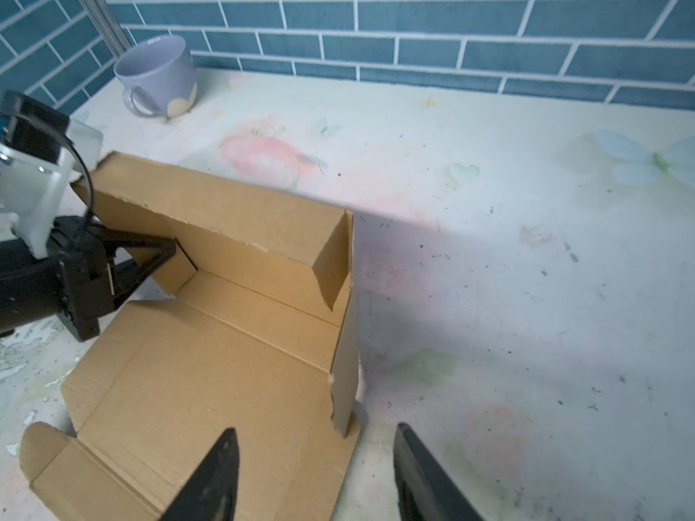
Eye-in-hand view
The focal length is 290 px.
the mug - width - 11 cm
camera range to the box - 28 cm
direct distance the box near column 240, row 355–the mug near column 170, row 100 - 42 cm
